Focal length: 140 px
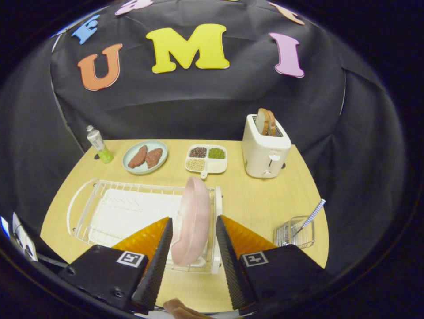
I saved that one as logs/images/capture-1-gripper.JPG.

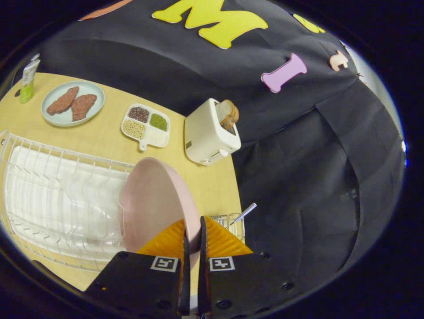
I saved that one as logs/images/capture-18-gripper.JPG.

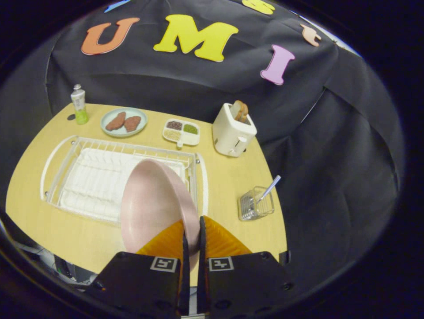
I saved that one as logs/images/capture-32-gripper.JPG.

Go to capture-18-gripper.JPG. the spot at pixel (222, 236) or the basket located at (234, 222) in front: the spot at pixel (222, 236)
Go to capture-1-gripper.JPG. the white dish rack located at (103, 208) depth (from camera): 341 millimetres
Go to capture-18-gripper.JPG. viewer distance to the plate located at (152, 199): 202 millimetres
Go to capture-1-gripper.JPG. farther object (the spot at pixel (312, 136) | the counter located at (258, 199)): the spot at pixel (312, 136)
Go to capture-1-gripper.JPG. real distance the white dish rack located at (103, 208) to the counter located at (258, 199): 513 millimetres
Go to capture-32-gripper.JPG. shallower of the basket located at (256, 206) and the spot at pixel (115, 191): the spot at pixel (115, 191)
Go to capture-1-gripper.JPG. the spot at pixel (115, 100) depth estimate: 558 millimetres
